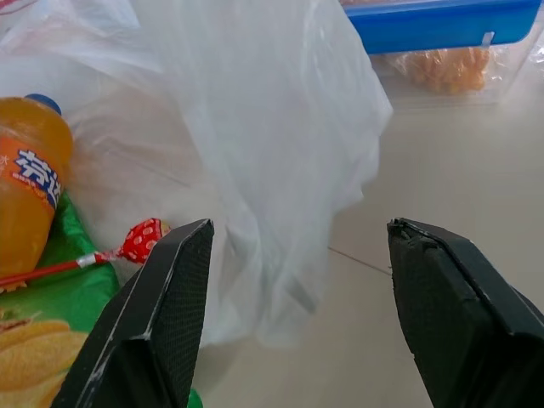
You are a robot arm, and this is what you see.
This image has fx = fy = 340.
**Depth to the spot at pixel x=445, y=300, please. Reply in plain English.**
The distance from the camera to the spot at pixel x=445, y=300 comes out to 6.6 cm.

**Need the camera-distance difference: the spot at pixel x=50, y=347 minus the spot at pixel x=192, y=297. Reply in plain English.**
Subtracting the depth of the spot at pixel x=192, y=297 from that of the spot at pixel x=50, y=347 gives 4.7 cm.

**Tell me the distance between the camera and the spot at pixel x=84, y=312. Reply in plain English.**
Relative to the camera, the spot at pixel x=84, y=312 sits at a depth of 14.0 cm.

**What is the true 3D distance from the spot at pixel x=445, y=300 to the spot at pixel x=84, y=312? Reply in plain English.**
The spot at pixel x=84, y=312 lies at a distance from the spot at pixel x=445, y=300 of about 13.8 cm.

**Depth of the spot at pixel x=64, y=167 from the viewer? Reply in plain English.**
The distance between the lens and the spot at pixel x=64, y=167 is 22.1 cm.

